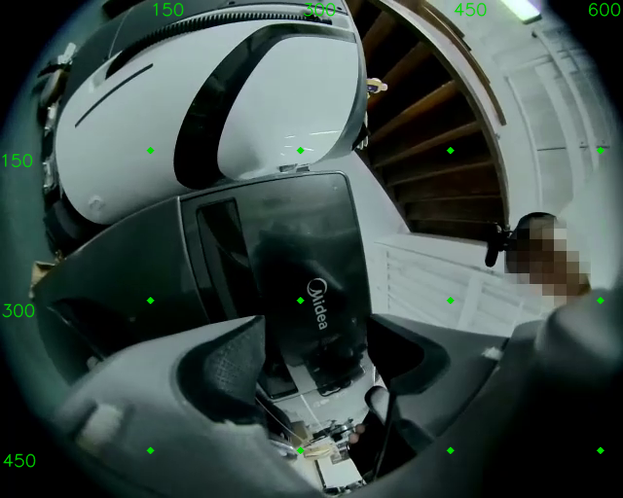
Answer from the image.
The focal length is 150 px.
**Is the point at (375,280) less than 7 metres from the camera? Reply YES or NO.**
YES.

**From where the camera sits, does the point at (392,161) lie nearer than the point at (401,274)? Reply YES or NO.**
YES.

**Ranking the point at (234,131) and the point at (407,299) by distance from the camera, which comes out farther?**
The point at (407,299), it's more distant.

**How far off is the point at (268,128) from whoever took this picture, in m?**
Its depth is about 0.25 metres.

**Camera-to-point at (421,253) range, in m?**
1.61 metres, roughly.

